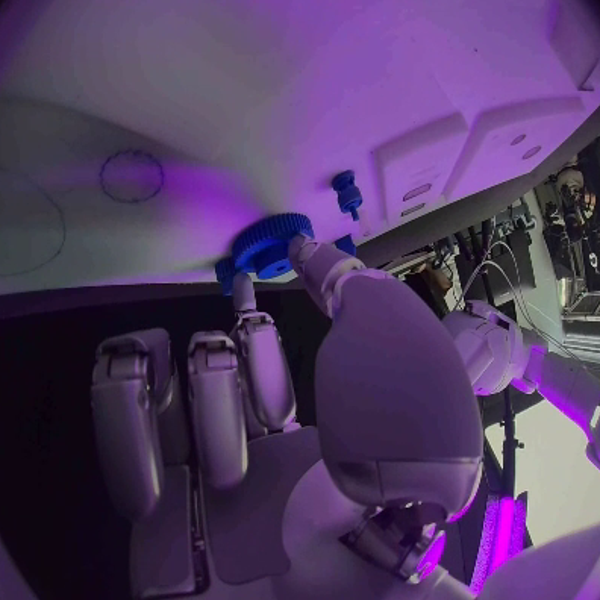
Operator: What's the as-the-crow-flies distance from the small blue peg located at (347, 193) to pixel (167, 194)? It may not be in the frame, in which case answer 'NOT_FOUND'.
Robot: roughly 87mm
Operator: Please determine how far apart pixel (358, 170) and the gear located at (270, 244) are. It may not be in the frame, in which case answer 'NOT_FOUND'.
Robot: roughly 64mm
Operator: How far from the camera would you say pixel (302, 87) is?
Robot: roughly 51mm
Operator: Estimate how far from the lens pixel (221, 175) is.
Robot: roughly 73mm
